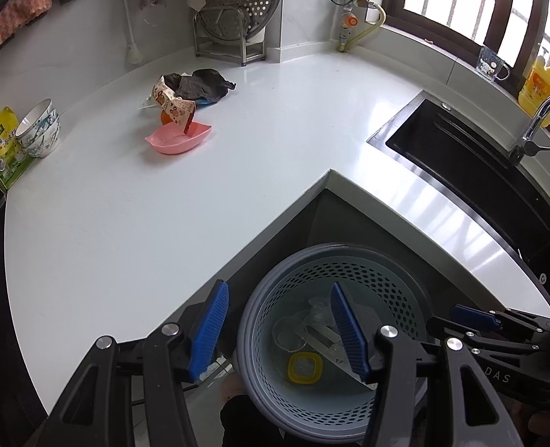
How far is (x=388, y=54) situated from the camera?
1.784 feet

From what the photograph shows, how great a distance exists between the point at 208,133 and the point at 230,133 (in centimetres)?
3.4

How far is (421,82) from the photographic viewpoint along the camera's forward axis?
20.79 inches

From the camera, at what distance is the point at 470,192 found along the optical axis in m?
0.519

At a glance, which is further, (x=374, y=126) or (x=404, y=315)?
(x=374, y=126)

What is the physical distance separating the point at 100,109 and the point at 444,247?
0.719 meters

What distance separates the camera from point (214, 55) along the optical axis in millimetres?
520

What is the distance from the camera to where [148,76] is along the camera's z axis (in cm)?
48.5

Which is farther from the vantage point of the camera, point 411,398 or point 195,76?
point 195,76

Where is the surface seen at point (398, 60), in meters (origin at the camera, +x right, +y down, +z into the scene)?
(0.388, -0.522, 0.536)

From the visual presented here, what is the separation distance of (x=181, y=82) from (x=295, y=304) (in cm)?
42.9

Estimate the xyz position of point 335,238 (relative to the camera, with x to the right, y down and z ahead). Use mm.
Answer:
(110, 28, 417)

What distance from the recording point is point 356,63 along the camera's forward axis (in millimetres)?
559

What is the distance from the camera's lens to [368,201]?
0.275 m

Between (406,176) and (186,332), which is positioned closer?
(186,332)

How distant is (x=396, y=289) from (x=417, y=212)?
0.416 feet

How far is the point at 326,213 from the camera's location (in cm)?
39.4

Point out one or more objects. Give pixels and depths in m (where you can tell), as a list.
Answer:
- white L-shaped countertop (135, 214): 0.241 m
- dark rag (200, 84): 0.357 m
- pink boat-shaped dish (179, 139)
- patterned paper wrapper (173, 105): 0.273 m
